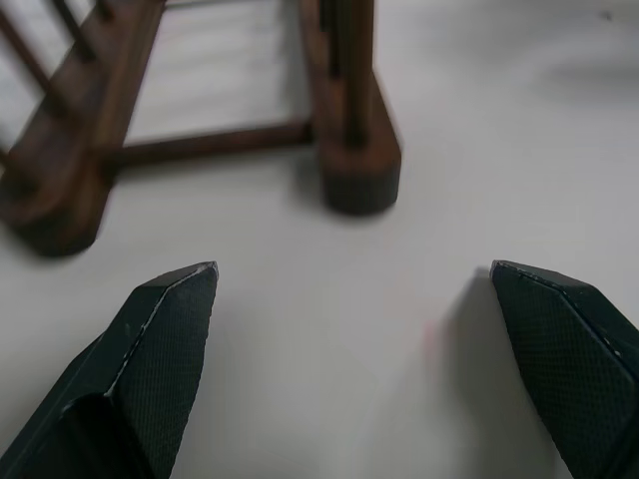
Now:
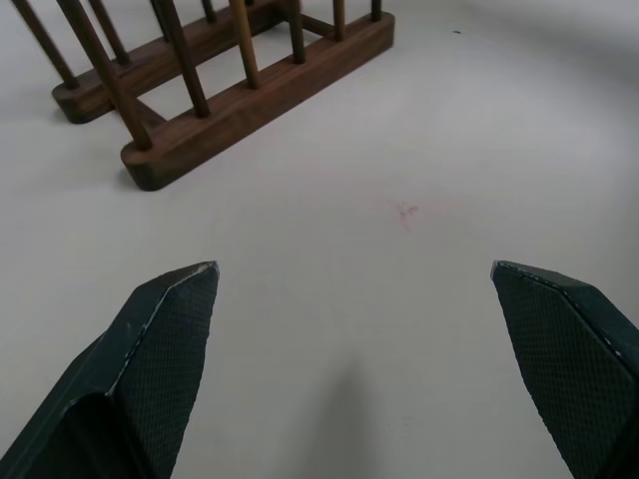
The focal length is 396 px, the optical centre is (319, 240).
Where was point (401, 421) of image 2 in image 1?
out of view
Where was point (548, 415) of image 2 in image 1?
on the gripper
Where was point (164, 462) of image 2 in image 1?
on the gripper
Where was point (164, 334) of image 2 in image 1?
on the gripper
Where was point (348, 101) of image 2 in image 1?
hidden
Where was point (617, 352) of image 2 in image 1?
on the gripper
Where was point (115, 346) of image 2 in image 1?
on the gripper
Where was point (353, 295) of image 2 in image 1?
out of view
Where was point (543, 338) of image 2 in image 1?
on the gripper
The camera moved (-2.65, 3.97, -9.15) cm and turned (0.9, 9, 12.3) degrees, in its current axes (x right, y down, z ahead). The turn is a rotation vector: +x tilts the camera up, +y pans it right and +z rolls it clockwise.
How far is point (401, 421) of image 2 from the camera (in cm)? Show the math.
Match in image 1: out of view, so can't triangulate
Depth: about 12.9 cm
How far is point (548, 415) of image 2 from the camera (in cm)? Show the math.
Match in image 1: it moves with the camera, so can't triangulate
Depth: about 7.8 cm
